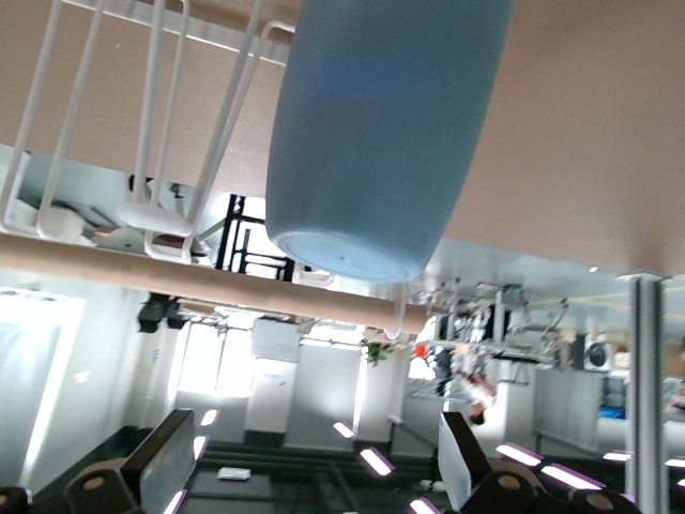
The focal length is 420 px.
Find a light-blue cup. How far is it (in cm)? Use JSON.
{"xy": [389, 80], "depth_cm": 14.3}
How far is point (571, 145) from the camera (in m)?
0.336
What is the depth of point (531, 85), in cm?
27.2
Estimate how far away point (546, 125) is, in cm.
31.5
